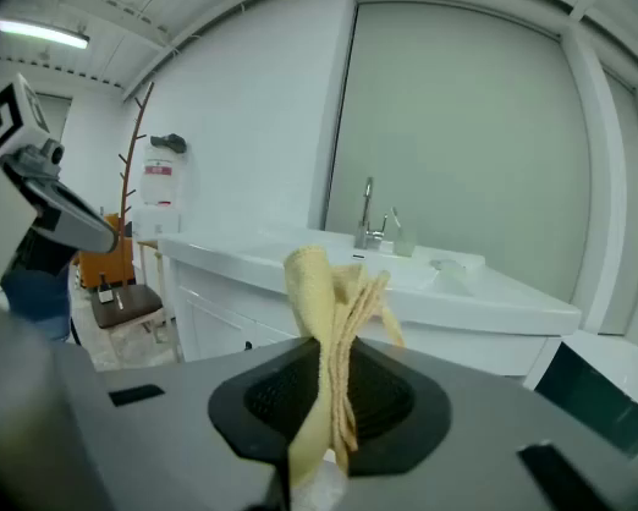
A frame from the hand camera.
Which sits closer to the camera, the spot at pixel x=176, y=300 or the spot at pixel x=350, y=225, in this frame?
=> the spot at pixel x=176, y=300
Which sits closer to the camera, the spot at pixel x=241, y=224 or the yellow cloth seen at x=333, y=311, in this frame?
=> the yellow cloth seen at x=333, y=311
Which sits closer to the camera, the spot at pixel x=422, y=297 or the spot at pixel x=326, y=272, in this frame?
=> the spot at pixel x=326, y=272
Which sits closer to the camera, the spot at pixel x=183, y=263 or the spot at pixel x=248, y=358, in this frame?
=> the spot at pixel x=248, y=358
